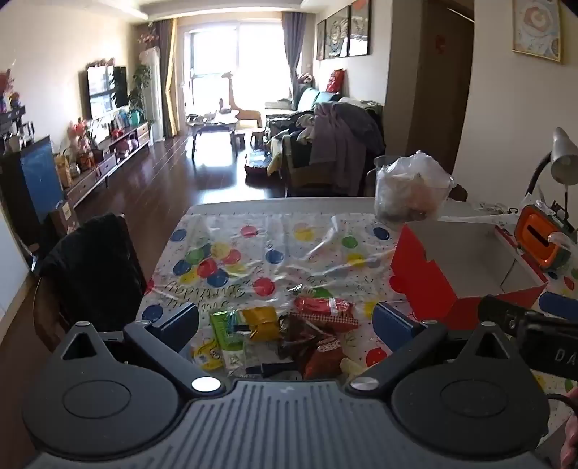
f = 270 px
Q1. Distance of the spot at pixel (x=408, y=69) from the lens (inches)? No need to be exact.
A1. 72

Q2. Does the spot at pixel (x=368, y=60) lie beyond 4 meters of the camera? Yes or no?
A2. No

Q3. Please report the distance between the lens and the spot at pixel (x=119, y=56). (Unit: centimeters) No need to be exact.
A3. 282

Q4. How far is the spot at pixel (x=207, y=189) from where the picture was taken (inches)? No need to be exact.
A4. 107

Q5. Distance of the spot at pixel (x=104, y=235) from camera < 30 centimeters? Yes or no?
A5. No

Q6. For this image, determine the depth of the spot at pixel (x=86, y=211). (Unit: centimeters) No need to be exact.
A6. 224

